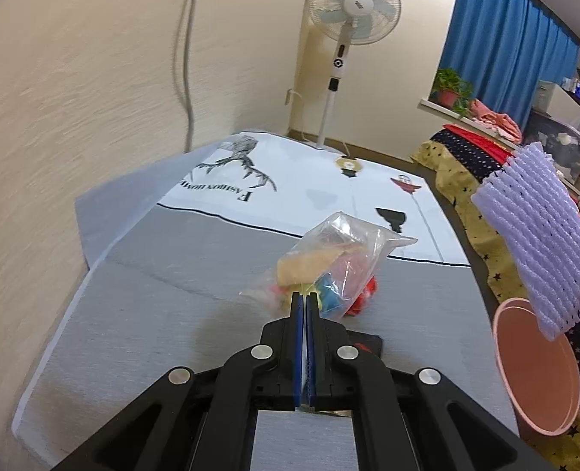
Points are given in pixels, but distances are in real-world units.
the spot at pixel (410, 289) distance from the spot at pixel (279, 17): 0.807 meters
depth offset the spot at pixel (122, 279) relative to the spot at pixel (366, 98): -1.112 meters
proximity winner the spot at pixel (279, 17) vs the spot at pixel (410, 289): The spot at pixel (410, 289)
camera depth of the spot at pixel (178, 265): 0.263 meters
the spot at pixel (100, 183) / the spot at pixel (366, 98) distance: 1.485 meters
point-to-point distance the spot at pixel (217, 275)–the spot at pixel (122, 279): 0.102 meters
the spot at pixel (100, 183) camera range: 0.216 meters
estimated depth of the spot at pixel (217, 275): 0.265 meters
